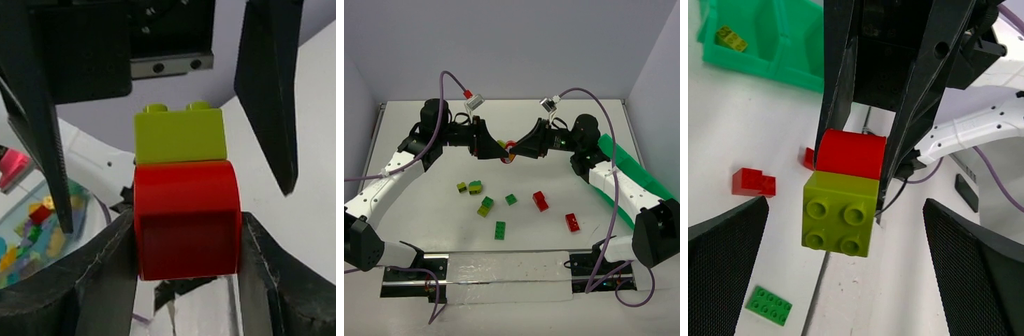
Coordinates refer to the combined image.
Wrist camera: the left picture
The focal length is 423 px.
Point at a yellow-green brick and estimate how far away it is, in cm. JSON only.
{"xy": [179, 134], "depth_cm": 14.5}
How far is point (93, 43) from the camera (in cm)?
18.8
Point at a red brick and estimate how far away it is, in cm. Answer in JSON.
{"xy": [187, 216], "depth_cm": 12.6}
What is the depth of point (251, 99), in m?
0.194
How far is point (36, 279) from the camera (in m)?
0.085
